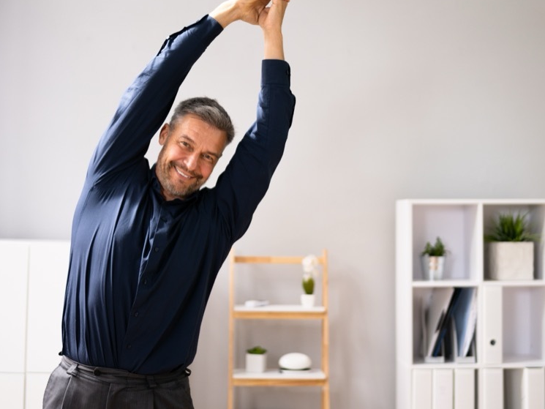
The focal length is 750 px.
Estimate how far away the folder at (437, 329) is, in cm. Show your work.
Edge pixels: (442, 287), (428, 362)
Physical span ~ 34.3 cm
Apparent span = sqrt((442 - 428)**2 + (362 - 287)**2) = 76 px
Distance from the camera = focal length * physical span / apparent span = 750 * 34.3 / 76 = 338.5 cm
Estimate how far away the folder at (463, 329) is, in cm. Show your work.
Edge pixels: (466, 287), (460, 361)
Physical span ~ 33.7 cm
Apparent span = sqrt((466 - 460)**2 + (361 - 287)**2) = 74 px
Distance from the camera = focal length * physical span / apparent span = 750 * 33.7 / 74 = 341.6 cm
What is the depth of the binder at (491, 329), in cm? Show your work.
Edge pixels: (489, 284), (489, 364)
Physical span ~ 35.4 cm
Apparent span = 364 - 284 = 80 px
Distance from the camera = focal length * physical span / apparent span = 750 * 35.4 / 80 = 331.9 cm
